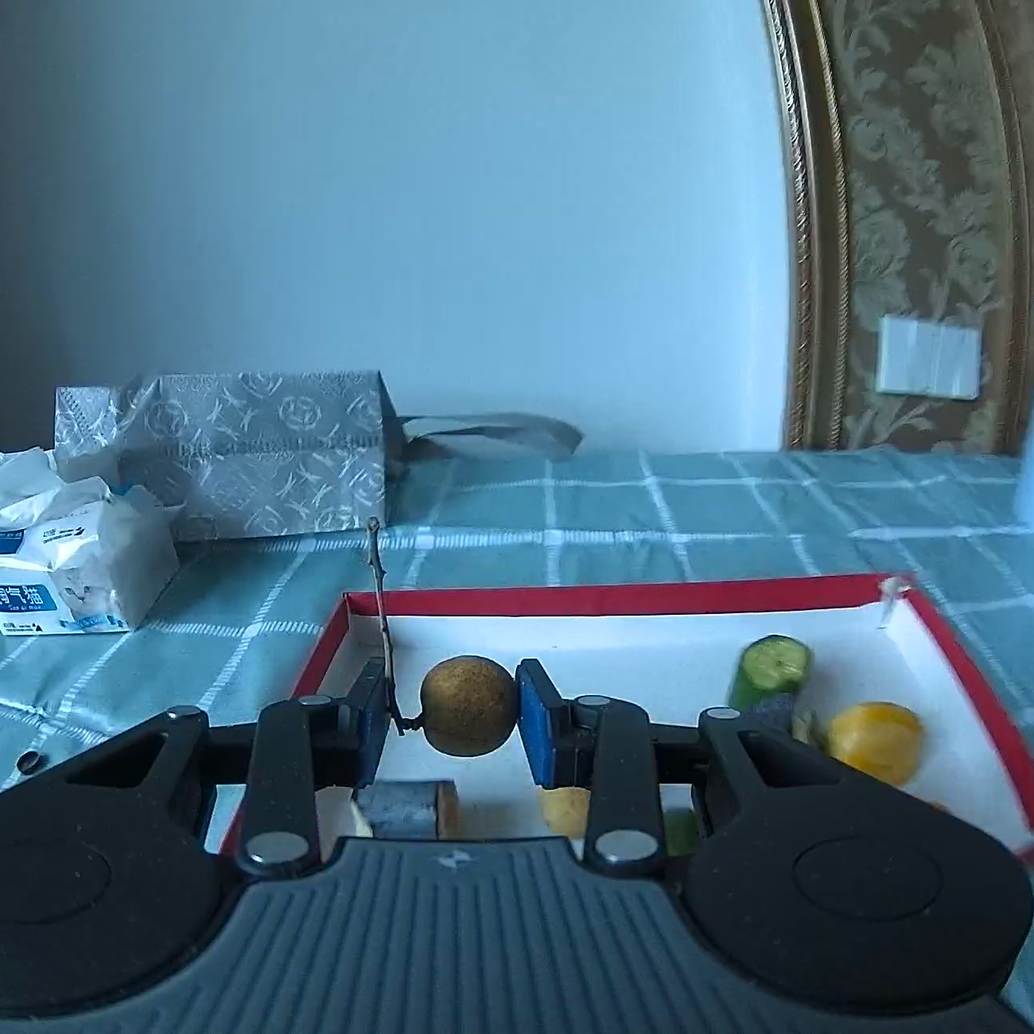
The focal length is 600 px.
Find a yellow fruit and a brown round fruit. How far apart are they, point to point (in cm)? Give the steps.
Yellow fruit: pixel (876, 739), depth ≈ 18.1 cm
Brown round fruit: pixel (468, 706), depth ≈ 13.2 cm
Difference in the image plane ≈ 16.9 cm
Depth difference = 18.1 - 13.2 = 4.9 cm
Distance = √(difference in the image plane² + depth difference²) = √(16.9² + 4.9²) = 17.6 cm
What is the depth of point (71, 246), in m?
0.64
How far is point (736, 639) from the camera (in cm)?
28.2
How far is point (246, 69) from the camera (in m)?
0.53
